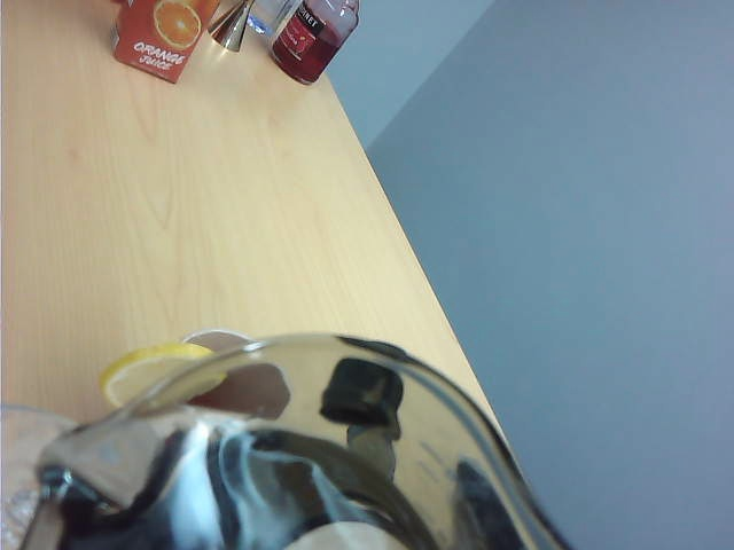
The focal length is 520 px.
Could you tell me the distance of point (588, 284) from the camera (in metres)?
1.58

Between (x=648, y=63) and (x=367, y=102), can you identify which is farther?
(x=367, y=102)

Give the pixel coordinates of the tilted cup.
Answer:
(344, 458)

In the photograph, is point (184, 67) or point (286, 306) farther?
point (184, 67)

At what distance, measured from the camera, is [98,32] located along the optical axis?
22.82 inches

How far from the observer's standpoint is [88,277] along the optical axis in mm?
381

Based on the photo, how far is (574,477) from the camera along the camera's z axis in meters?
1.52

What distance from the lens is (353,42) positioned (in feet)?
6.67

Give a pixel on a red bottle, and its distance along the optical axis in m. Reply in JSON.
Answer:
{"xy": [312, 29], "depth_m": 0.808}

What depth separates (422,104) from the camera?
90.29 inches

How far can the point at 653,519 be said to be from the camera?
1358 millimetres

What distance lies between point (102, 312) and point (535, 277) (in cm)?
153.0

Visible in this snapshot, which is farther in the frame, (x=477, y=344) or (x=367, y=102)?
(x=367, y=102)

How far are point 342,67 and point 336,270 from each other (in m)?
1.72

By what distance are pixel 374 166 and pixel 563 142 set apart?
0.97 m

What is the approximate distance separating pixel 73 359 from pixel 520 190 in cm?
167.9

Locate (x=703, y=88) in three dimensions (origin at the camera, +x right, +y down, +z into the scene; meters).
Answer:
(0.911, -0.510, 1.443)

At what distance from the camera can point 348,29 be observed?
826 mm

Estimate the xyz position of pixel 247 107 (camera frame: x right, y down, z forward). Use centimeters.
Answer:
(-16.9, -22.2, 69.8)

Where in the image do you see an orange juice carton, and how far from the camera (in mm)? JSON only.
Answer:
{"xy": [161, 34], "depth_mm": 555}
